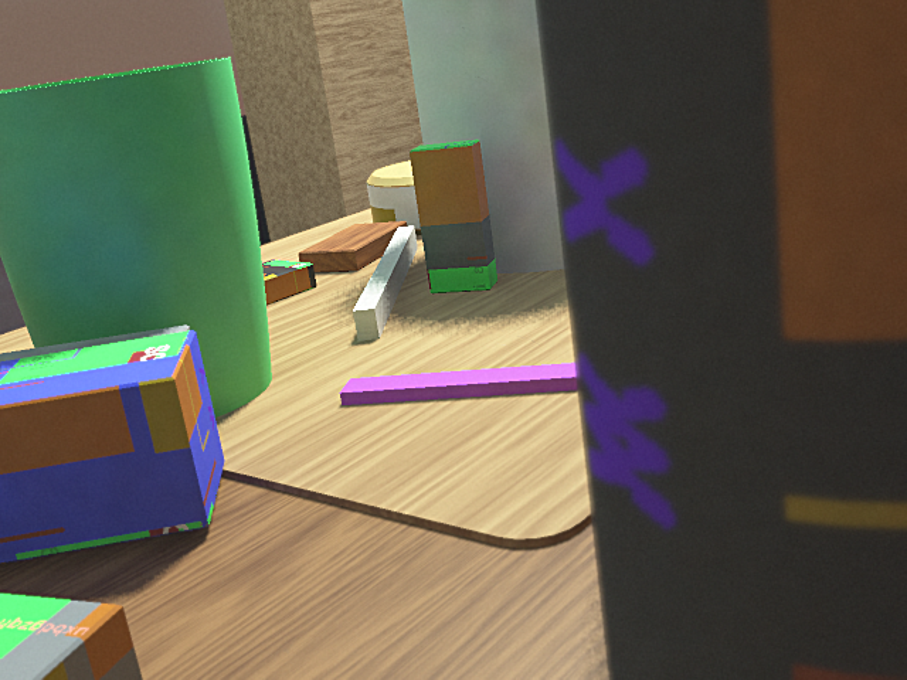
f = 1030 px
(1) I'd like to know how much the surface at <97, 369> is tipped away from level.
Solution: About 0°
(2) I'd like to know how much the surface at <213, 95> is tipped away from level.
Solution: About 90°
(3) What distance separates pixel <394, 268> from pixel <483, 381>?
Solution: About 15.3 cm
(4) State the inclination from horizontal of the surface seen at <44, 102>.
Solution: About 89°
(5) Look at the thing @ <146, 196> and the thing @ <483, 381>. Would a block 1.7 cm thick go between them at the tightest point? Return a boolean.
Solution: True
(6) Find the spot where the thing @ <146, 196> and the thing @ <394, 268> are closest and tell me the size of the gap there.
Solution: About 3.8 cm
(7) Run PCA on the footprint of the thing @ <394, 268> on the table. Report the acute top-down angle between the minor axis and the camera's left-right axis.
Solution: About 6°
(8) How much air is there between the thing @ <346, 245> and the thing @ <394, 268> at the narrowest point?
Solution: About 0.5 cm
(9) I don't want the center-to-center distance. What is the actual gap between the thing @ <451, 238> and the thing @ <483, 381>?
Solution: About 11.8 cm
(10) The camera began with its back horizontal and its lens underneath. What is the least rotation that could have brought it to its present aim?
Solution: About 73°
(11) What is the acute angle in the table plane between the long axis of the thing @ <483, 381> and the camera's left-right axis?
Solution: About 10°
